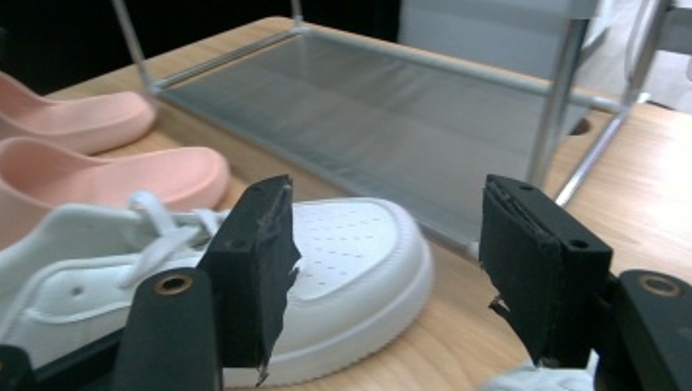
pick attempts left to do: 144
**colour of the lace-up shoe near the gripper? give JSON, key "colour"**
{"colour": "white"}

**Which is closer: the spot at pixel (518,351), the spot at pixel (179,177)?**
The spot at pixel (518,351).

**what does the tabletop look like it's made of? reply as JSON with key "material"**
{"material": "wood or wood-look laminate"}

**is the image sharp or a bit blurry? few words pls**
A bit blurry overall

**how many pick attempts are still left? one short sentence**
There are 144 pick attempts left.

